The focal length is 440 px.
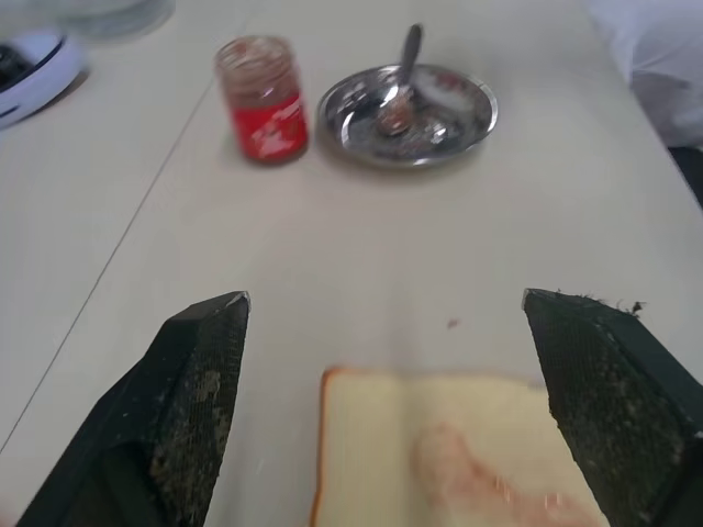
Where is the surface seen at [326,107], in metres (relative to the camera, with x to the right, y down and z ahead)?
(-0.019, -0.128, 0.343)

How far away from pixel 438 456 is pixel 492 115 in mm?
249

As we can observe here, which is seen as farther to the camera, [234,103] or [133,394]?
[234,103]

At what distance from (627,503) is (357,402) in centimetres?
15.4

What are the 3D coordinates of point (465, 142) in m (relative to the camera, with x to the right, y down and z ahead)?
(0.085, -0.094, 0.322)

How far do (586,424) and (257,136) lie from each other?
27.9 cm

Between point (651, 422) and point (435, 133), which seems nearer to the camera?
point (651, 422)

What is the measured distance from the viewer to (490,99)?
0.335 metres

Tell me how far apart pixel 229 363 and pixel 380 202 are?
0.234m

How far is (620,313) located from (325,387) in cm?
16.3

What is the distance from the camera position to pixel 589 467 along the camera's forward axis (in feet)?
0.245

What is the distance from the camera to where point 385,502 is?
7.11 inches

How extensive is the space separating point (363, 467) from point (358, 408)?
0.089 feet

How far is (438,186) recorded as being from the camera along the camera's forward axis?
311 mm

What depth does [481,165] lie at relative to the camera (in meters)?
0.322

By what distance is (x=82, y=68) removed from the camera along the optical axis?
0.492 meters

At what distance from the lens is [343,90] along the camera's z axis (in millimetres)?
354

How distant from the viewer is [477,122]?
0.333 metres

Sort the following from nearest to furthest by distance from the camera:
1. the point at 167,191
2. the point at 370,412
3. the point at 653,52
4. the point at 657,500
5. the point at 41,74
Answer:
the point at 657,500 < the point at 370,412 < the point at 167,191 < the point at 41,74 < the point at 653,52

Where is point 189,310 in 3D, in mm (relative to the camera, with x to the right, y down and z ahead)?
(-31, 8, 84)

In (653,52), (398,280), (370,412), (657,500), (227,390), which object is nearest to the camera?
(657,500)

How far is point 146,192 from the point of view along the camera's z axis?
0.337m

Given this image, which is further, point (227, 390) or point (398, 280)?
point (398, 280)
